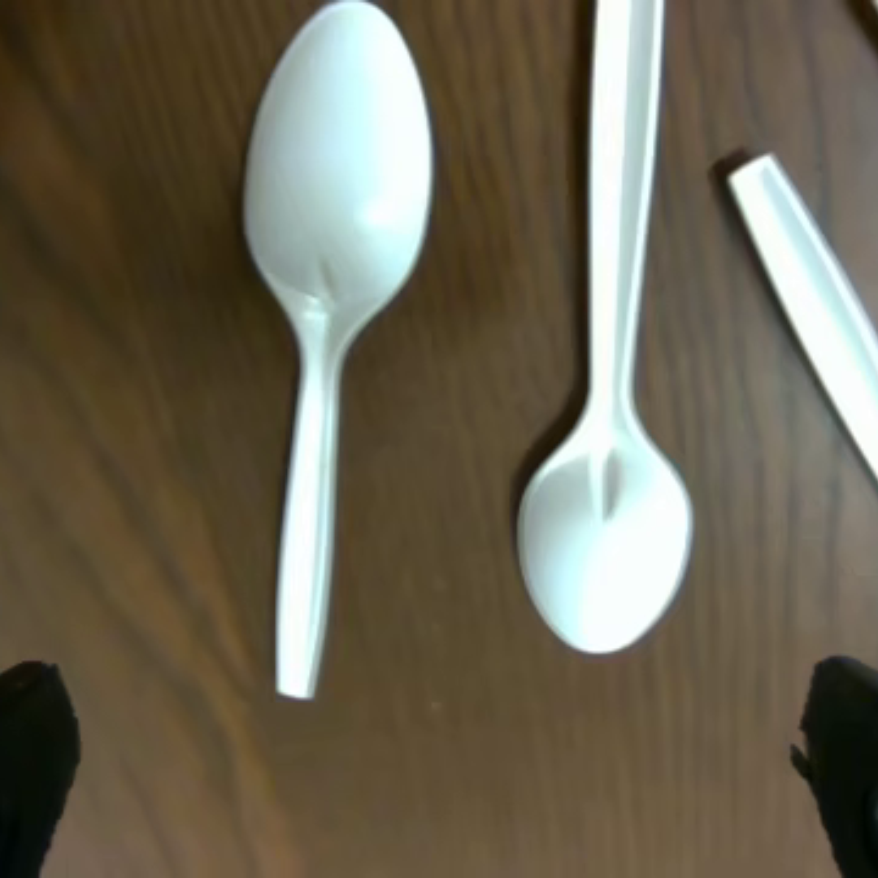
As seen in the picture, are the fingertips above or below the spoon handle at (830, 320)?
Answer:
below
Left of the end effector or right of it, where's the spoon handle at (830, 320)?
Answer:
right
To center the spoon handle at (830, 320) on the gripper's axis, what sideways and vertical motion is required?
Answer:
3.1 in right, then 1.1 in up
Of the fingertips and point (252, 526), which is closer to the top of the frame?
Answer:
point (252, 526)
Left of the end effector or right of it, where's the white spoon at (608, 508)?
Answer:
right
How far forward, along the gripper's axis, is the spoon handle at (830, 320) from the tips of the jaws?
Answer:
3.1 in
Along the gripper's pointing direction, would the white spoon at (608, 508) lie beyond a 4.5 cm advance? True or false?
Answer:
true
